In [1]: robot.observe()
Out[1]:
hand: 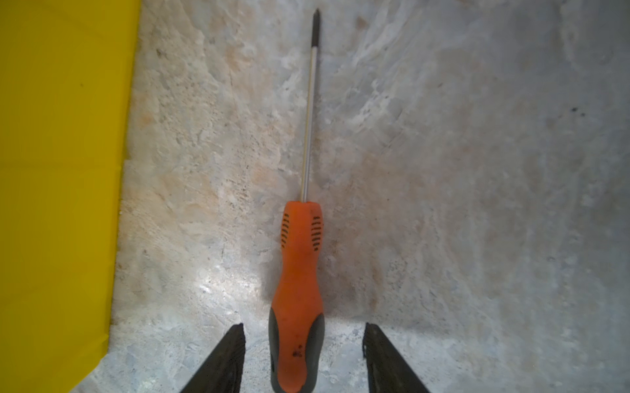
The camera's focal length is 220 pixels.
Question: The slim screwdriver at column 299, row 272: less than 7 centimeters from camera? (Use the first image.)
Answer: no

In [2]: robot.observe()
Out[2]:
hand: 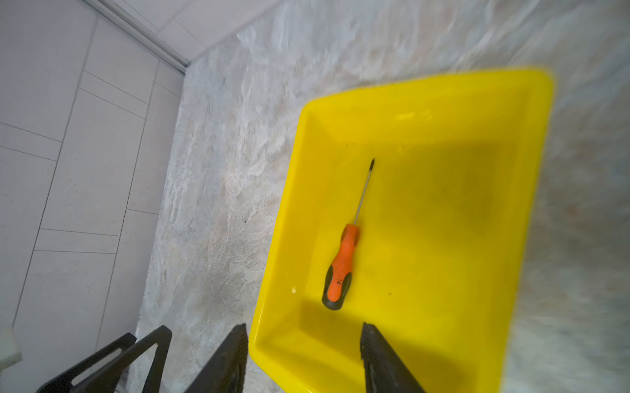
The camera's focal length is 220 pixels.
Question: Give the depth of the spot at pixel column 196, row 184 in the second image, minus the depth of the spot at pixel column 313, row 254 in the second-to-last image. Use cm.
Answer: 37.3 centimeters

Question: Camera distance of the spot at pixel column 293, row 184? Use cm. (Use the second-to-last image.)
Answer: approx. 10.6 centimeters

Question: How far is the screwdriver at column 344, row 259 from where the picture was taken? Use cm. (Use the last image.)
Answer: approx. 23.6 centimeters

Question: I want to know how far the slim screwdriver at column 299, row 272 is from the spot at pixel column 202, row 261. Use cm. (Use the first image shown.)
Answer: approx. 5.6 centimeters

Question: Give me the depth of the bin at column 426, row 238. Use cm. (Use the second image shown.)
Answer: approx. 21.2 centimeters

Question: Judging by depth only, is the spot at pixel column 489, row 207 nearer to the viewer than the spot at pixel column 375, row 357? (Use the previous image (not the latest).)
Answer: no

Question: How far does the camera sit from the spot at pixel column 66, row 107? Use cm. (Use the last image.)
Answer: approx. 45.6 centimeters

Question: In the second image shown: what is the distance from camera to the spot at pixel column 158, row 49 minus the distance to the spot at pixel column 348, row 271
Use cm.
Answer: approx. 31.3 centimeters

